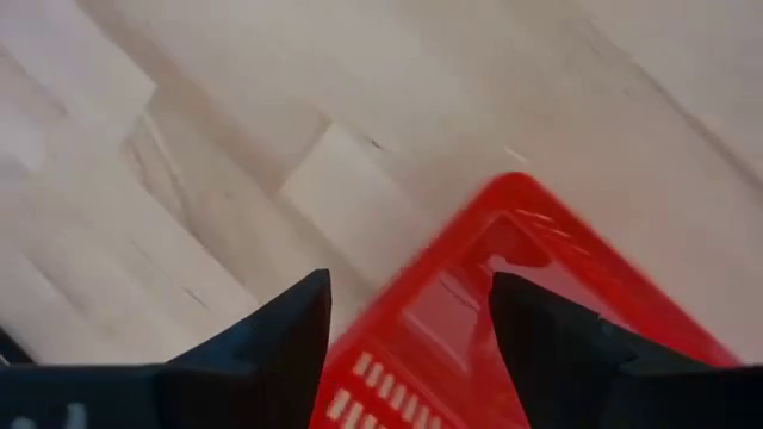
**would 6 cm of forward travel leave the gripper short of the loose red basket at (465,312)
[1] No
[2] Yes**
[1] No

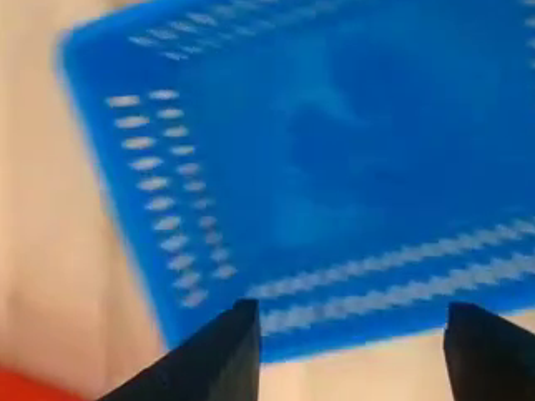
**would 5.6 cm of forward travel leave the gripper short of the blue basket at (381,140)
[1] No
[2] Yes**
[2] Yes

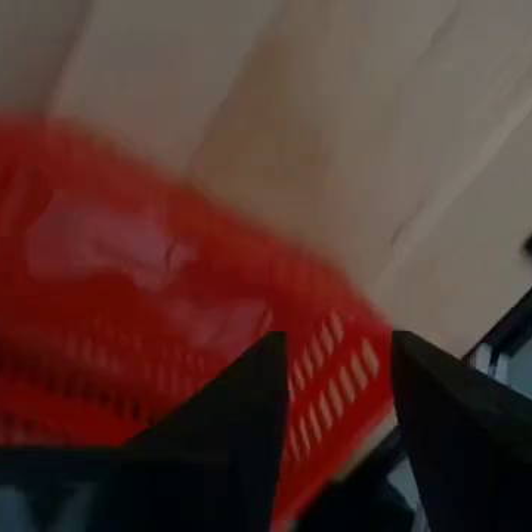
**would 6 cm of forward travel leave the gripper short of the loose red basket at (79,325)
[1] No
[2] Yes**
[2] Yes

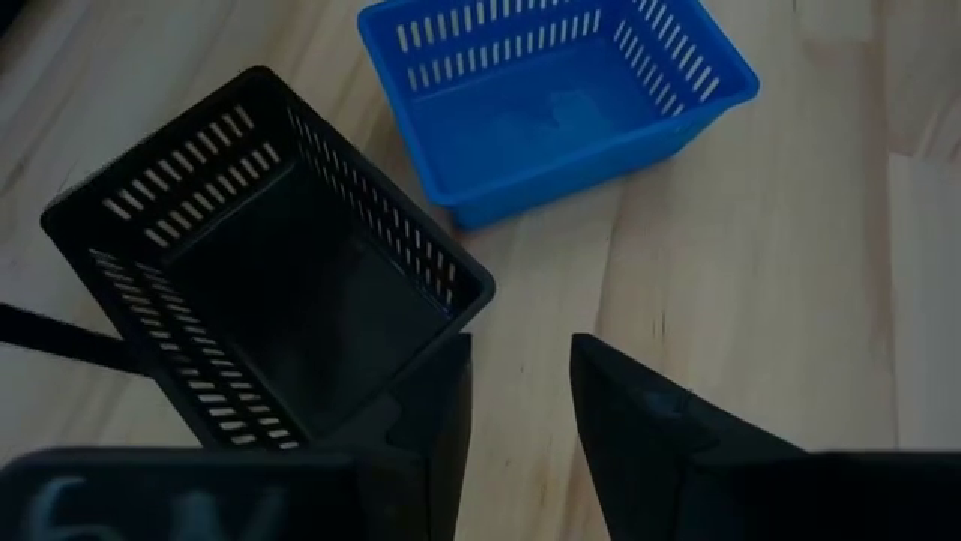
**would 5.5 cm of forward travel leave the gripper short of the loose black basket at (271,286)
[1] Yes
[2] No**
[1] Yes

